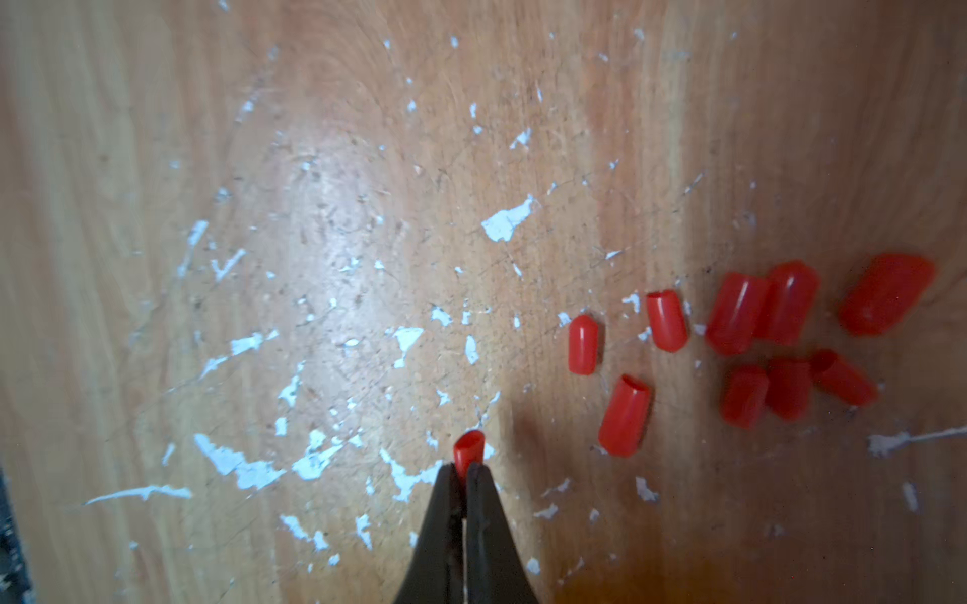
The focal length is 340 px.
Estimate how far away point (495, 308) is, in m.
0.12
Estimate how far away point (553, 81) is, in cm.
11.0
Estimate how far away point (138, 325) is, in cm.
13.6
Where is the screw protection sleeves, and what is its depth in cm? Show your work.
Position in the image: (734, 313)
Edge pixels: (723, 354), (748, 275)
Size in the image = sqrt((748 - 723)^2 + (354 - 275)^2) = 83 px
True size ≈ 2.4 cm
Distance from the camera = focal length * true size / size in the image = 340 * 2.4 / 83 = 9.8 cm
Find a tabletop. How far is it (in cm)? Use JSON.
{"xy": [336, 245], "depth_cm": 12.4}
